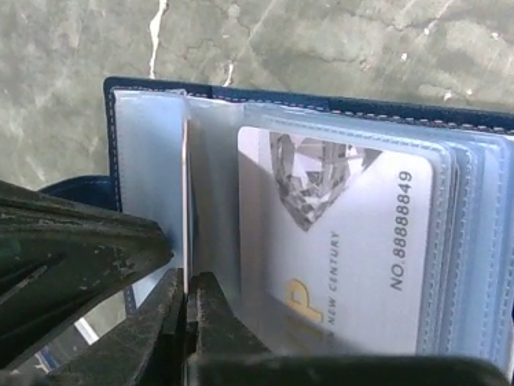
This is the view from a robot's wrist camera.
### left/right distance from the fingertips to the white credit card near [340, 234]
(Unit: centimetres)
Best guess: 3.2 cm right.

### Find the distance between the white credit card near [340, 234] and the camera. (Unit: centimetres)
I'd say 12.2 cm.

